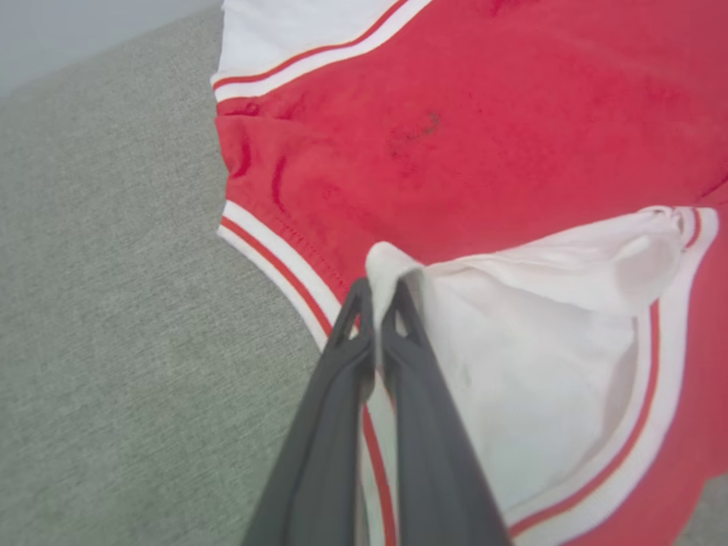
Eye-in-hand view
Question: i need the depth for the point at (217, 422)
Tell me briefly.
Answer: In camera coordinates, the point at (217, 422) has a depth of 0.141 m.

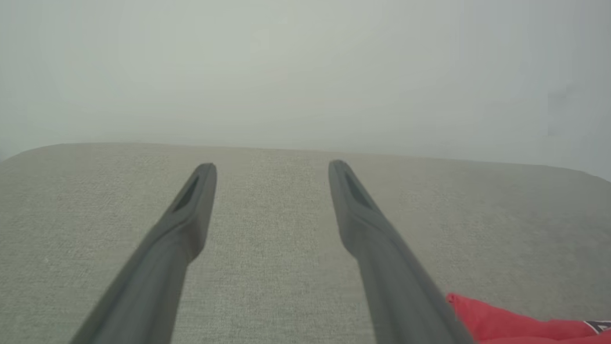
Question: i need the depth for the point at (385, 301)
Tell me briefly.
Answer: In camera coordinates, the point at (385, 301) has a depth of 0.065 m.

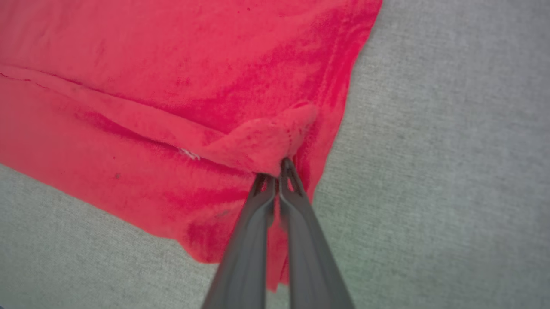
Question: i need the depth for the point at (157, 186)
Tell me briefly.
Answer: In camera coordinates, the point at (157, 186) has a depth of 0.126 m.

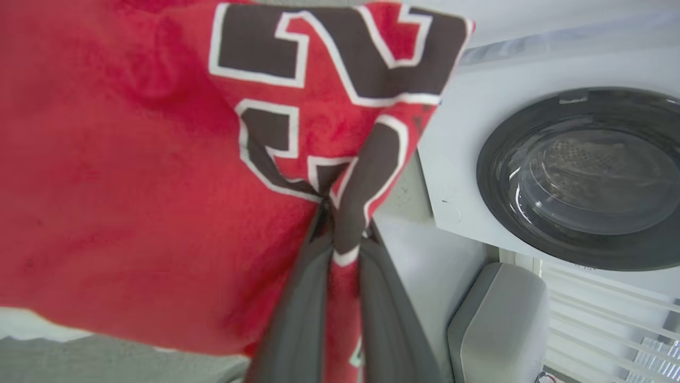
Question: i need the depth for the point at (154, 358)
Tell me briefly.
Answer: In camera coordinates, the point at (154, 358) has a depth of 0.161 m.

